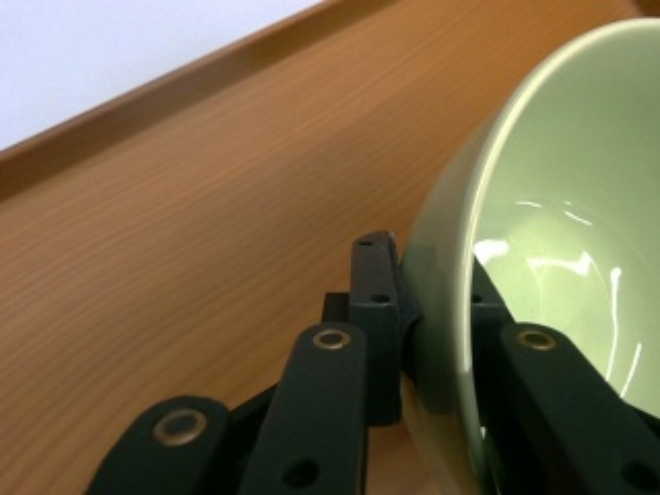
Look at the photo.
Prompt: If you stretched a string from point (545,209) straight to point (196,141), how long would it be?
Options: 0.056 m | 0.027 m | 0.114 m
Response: 0.114 m

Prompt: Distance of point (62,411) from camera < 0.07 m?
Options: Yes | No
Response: No

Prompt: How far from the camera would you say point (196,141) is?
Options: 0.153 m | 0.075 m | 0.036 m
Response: 0.153 m

